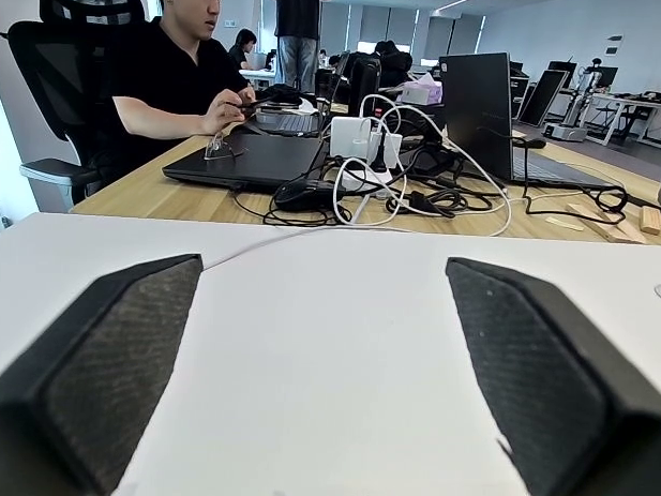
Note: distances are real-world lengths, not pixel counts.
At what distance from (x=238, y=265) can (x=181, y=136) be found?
0.717 meters

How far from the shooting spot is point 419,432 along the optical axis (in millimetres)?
210

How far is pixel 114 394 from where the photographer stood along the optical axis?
59mm

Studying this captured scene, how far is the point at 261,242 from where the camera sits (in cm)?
41.9

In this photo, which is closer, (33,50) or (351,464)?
(351,464)

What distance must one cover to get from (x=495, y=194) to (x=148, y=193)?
63.5cm

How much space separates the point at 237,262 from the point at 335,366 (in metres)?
0.183

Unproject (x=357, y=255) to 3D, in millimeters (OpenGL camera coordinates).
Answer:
(34, -9, -413)

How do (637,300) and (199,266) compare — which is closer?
(199,266)

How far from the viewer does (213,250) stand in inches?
15.60

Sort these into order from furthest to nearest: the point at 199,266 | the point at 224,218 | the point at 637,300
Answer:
the point at 224,218
the point at 637,300
the point at 199,266

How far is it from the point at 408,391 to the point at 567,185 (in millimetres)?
703

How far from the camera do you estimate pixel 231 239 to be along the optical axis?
421 millimetres

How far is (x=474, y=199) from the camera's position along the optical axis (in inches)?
25.03

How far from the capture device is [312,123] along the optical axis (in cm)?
114.1

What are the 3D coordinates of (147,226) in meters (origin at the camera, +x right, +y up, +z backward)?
(-0.248, 0.029, -0.437)

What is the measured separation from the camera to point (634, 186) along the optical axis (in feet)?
2.499

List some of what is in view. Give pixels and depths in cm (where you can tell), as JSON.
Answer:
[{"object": "wooden desk", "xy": [122, 194], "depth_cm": 52.3}, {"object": "open laptop", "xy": [489, 99]}, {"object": "office chair", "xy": [33, 70], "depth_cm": 85.1}]
